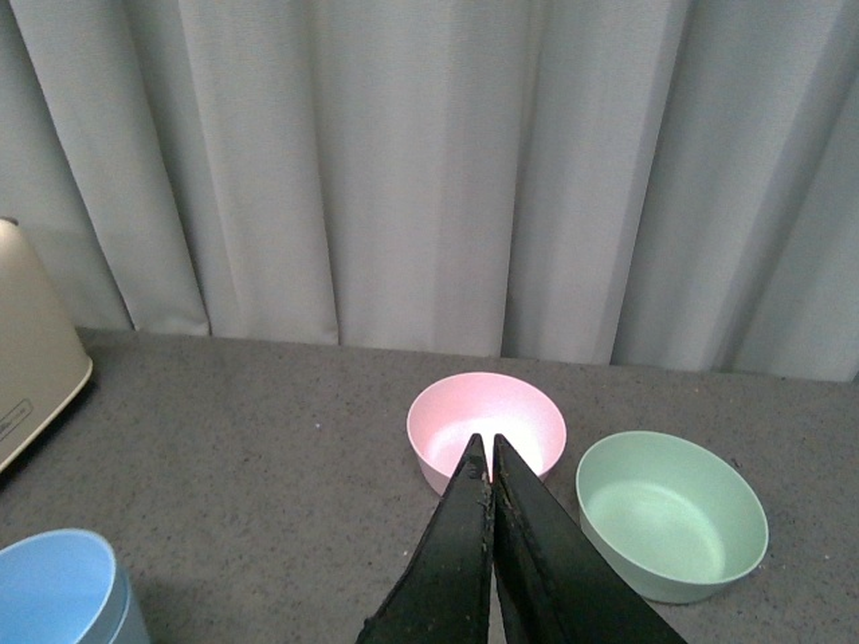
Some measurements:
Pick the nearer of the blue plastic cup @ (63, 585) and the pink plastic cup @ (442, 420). blue plastic cup
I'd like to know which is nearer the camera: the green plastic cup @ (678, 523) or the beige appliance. green plastic cup
